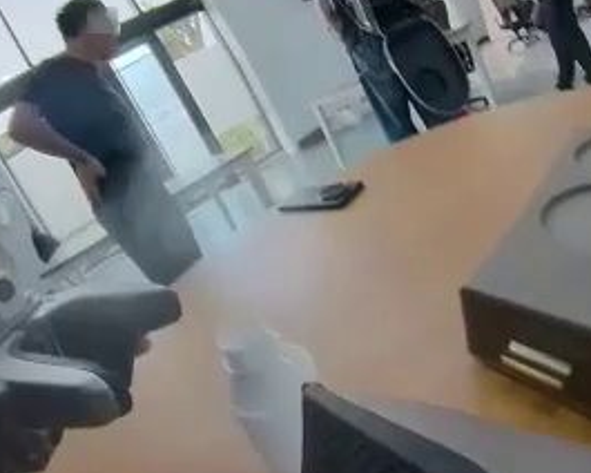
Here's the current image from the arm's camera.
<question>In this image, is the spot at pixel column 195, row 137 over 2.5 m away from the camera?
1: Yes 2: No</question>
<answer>1</answer>
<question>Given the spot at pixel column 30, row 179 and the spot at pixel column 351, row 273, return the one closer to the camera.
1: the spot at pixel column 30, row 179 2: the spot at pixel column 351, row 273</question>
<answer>2</answer>
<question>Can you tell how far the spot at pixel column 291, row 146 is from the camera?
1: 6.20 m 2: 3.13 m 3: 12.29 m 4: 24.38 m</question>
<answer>1</answer>
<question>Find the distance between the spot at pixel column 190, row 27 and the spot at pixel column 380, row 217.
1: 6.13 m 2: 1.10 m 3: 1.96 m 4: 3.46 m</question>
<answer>1</answer>
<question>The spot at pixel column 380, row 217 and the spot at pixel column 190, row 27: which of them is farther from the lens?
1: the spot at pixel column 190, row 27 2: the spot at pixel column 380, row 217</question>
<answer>1</answer>
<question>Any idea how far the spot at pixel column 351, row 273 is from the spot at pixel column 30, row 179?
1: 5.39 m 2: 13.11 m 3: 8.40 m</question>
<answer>1</answer>
